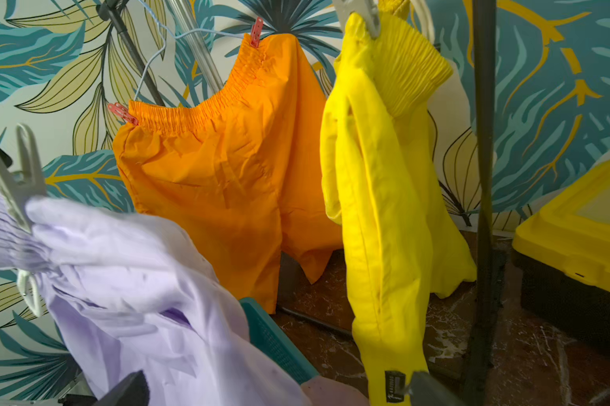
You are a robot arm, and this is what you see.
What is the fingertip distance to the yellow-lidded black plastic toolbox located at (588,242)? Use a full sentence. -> The gap from the gripper tips to the yellow-lidded black plastic toolbox located at (588,242) is around 40.2 cm.
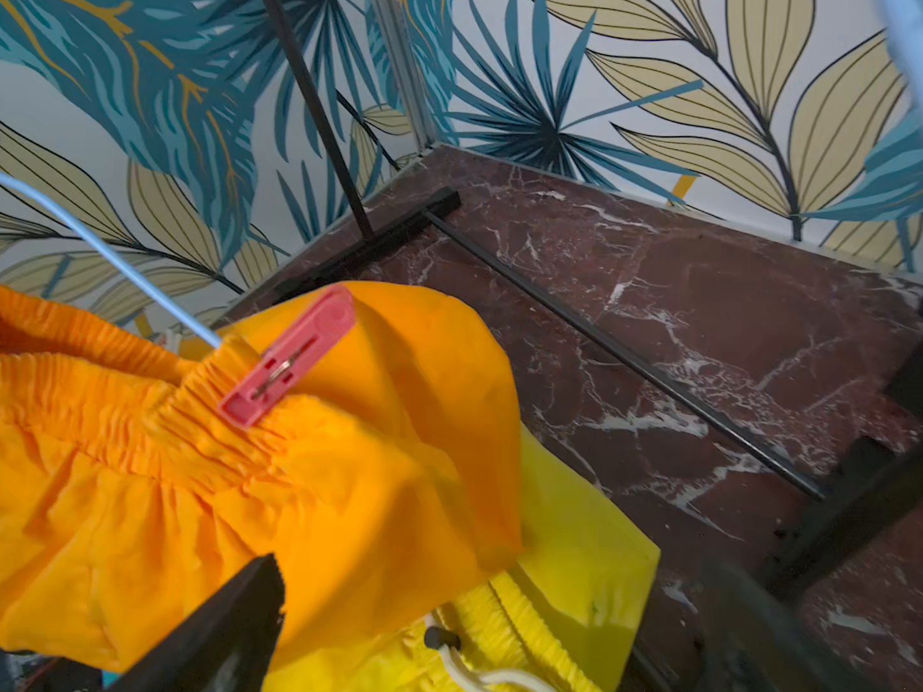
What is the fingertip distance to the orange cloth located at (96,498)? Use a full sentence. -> The gap from the gripper tips to the orange cloth located at (96,498) is around 20.0 cm.
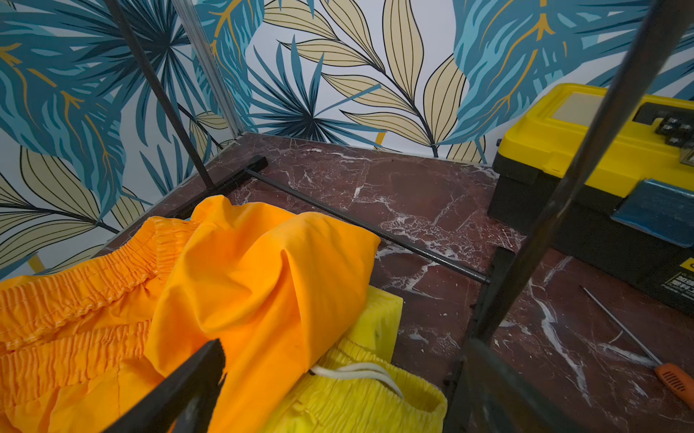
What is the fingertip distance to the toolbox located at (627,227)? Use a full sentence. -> The gap from the gripper tips to the toolbox located at (627,227) is around 40.6 cm.
